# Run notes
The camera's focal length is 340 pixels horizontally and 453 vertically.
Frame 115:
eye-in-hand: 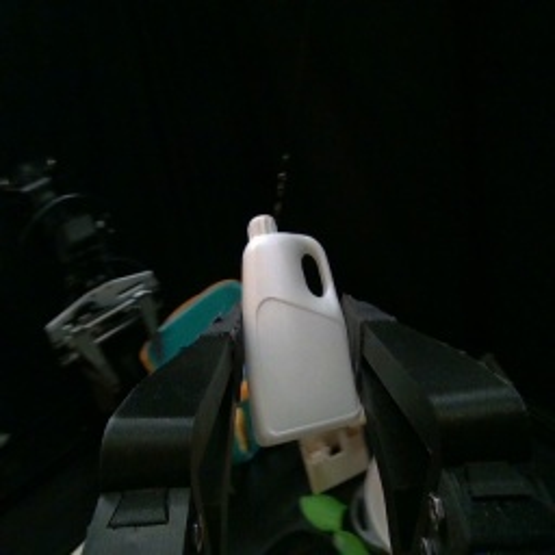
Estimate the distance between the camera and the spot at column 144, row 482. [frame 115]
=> Roughly 3 inches.
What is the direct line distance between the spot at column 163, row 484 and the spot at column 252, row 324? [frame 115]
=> Roughly 2 inches.
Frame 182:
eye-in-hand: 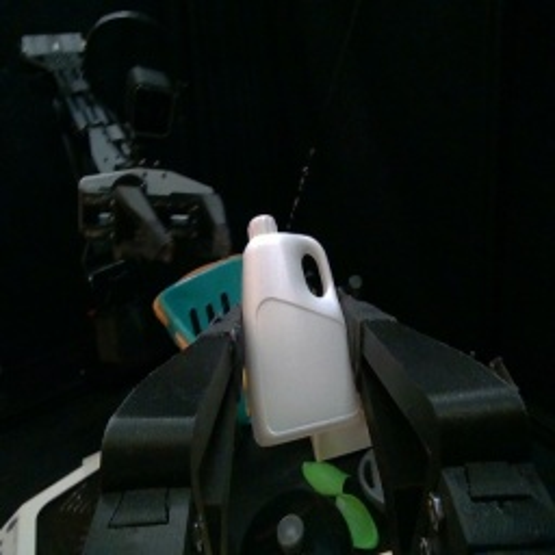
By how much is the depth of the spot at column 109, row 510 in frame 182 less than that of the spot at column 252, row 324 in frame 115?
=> 2 inches.
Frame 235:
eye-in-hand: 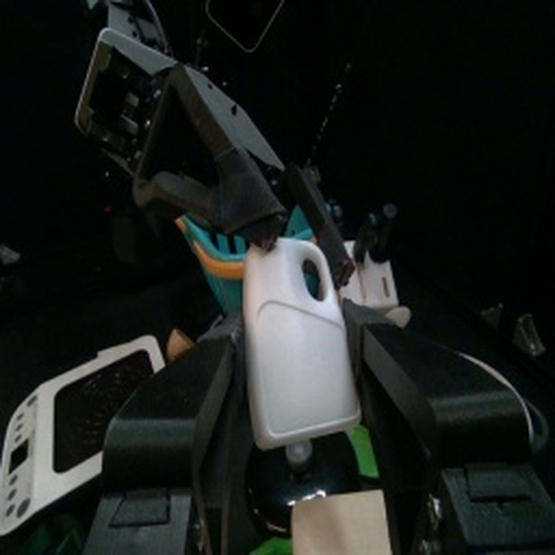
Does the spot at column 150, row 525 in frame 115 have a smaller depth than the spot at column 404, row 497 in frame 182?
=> Yes.
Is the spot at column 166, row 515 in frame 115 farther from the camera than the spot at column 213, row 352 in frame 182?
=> No.
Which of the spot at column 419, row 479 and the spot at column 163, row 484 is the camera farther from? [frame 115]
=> The spot at column 419, row 479.
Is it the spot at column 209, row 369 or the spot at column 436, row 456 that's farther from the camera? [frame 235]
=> The spot at column 209, row 369.
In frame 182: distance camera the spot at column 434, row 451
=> Roughly 3 inches.
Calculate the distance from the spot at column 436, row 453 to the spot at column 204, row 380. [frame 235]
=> Roughly 2 inches.
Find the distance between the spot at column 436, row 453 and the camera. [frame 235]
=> Roughly 3 inches.
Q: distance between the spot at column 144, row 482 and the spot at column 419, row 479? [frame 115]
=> Roughly 3 inches.
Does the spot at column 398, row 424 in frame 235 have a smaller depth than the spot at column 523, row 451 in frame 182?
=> No.
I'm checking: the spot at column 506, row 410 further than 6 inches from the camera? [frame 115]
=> No.
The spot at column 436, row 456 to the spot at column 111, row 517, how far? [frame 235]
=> Roughly 3 inches.
